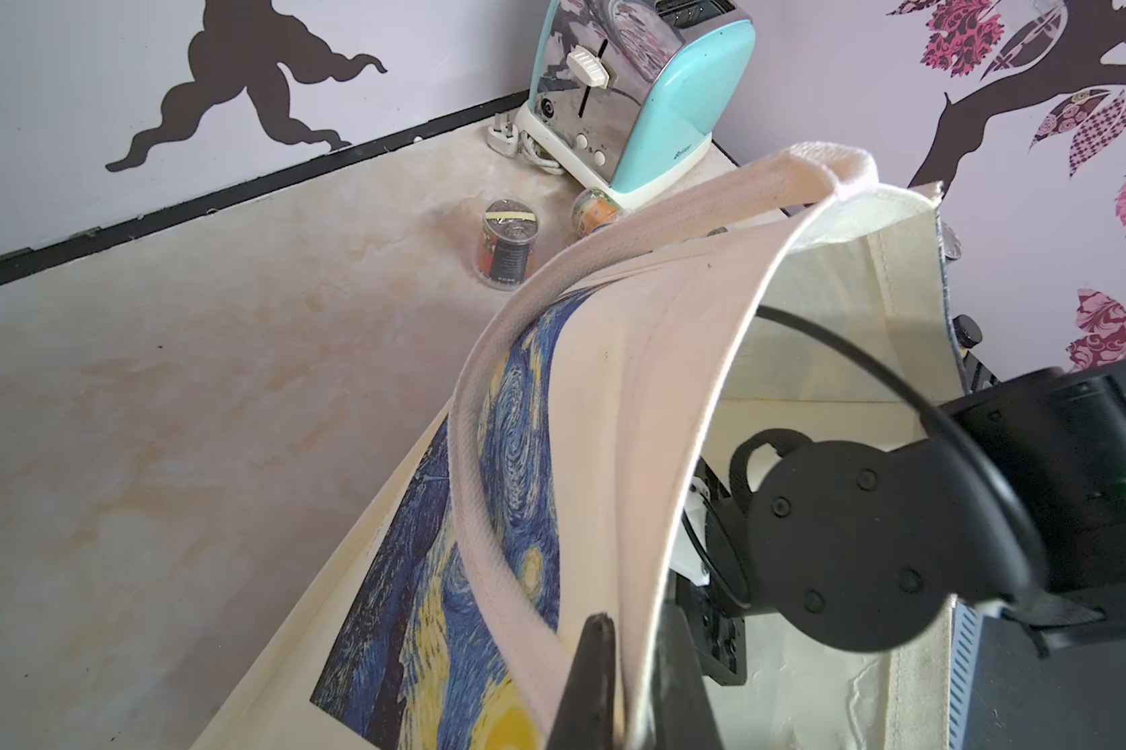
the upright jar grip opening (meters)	0.05
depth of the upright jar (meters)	0.44
